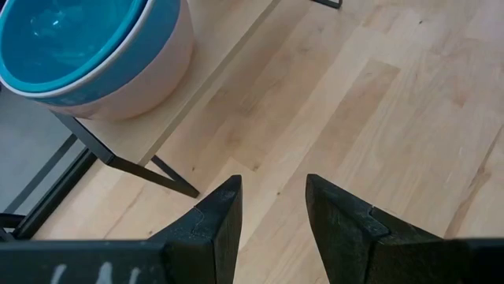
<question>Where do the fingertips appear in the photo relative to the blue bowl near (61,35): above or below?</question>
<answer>below</answer>
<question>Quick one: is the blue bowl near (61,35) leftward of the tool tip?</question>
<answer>yes</answer>
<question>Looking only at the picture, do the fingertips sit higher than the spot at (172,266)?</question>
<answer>yes</answer>
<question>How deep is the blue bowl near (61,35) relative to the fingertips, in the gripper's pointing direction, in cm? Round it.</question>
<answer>15 cm</answer>
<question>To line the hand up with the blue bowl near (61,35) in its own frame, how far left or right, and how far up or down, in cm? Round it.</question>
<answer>19 cm to the left and 7 cm up</answer>
